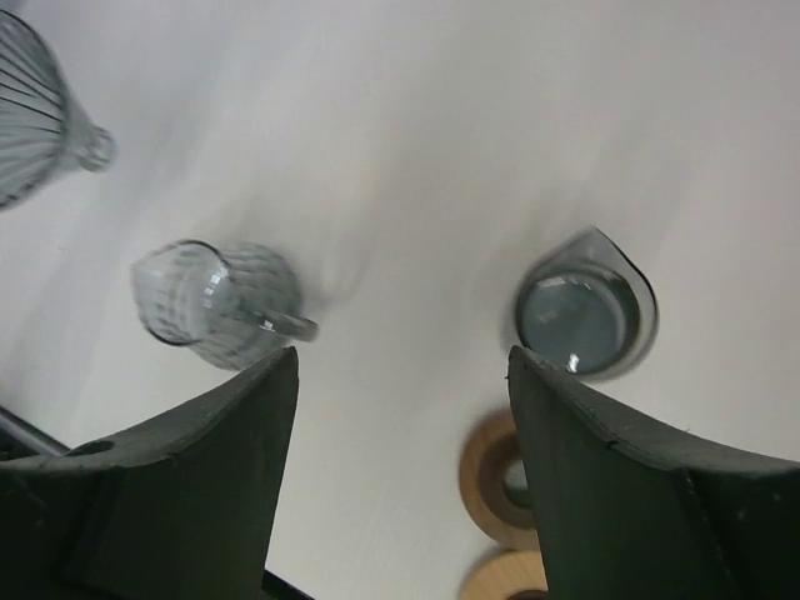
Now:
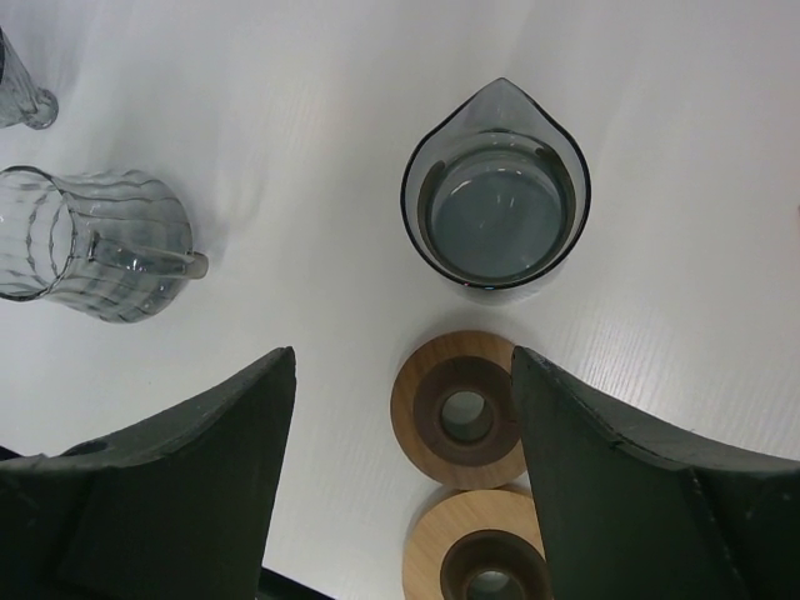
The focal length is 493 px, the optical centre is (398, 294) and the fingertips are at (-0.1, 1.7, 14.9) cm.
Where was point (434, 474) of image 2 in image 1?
[491, 532]
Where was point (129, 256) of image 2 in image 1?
[263, 318]
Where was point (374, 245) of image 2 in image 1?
[451, 328]
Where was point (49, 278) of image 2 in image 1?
[194, 329]
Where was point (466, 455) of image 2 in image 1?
[521, 517]
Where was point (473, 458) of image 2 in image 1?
[526, 520]
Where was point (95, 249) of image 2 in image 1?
[239, 310]
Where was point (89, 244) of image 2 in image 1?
[236, 306]
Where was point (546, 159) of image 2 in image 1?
[618, 285]
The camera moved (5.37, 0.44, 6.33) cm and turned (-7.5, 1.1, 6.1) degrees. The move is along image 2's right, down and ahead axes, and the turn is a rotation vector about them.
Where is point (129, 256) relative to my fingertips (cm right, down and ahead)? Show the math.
Match in image 1: (263, 318)
Lens distortion: small
Without the rotation = (263, 318) rotated by (7.5, -1.1, -6.1) degrees = (253, 268)
Shift in x = 253 - 129 = 124 px
Pixels from centre = 253 - 398 = -145 px
Depth = (focal length * move right - pixels from centre * move ahead) / shift = (493 * 5.37 - (-145) * 6.33) / 124 = (2647.41 - (-917.85)) / 124 = 3565.26 / 124 = 28.8 cm
Right of the camera = (x - centre x) * depth / focal length = (129 - 398) * 28.8 / 493 = -15.7 cm
Down from the camera = (y - centre y) * depth / focal length = (256 - 294) * 28.8 / 493 = -2.2 cm
From the fingertips = (right, down, depth) - fingertips = (-15.7, -2.2, 28.8) - (-0.1, 1.7, 14.9) = (-15.6, -3.9, 13.9) cm
Between the fingers? no
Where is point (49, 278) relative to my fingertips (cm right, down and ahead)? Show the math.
Match in image 1: (194, 329)
Lens distortion: small
Without the rotation = (194, 329) rotated by (7.5, -1.1, -6.1) degrees = (185, 287)
Shift in x = 185 - 49 = 136 px
Pixels from centre = 185 - 398 = -213 px
Depth = (focal length * move right - pixels from centre * move ahead) / shift = (493 * 5.37 - (-213) * 6.33) / 136 = (2647.41 - (-1348.29)) / 136 = 3995.7 / 136 = 29.4 cm
Right of the camera = (x - centre x) * depth / focal length = (49 - 398) * 29.4 / 493 = -20.8 cm
Down from the camera = (y - centre y) * depth / focal length = (278 - 294) * 29.4 / 493 = -1.0 cm
From the fingertips = (right, down, depth) - fingertips = (-20.8, -1.0, 29.4) - (-0.1, 1.7, 14.9) = (-20.7, -2.7, 14.5) cm
Between the fingers? no
